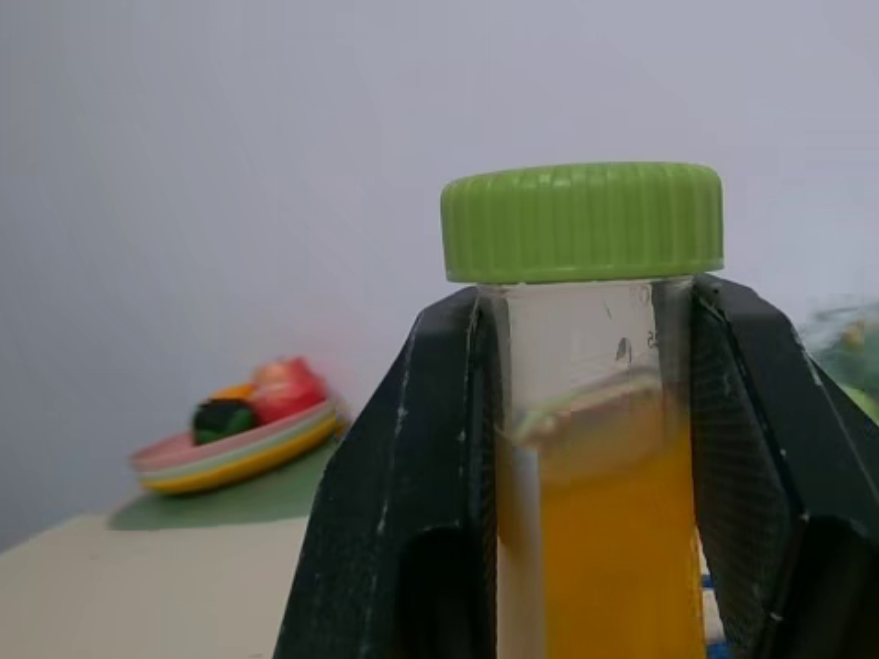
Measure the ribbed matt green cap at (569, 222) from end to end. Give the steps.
Real size ≈ 3.2 cm
Edge pixels: (443, 228), (722, 216)
Apparent size = √((722 - 443)² + (228 - 216)²) = 279 px
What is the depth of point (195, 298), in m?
0.86
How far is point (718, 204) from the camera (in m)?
0.08
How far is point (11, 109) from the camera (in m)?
0.92
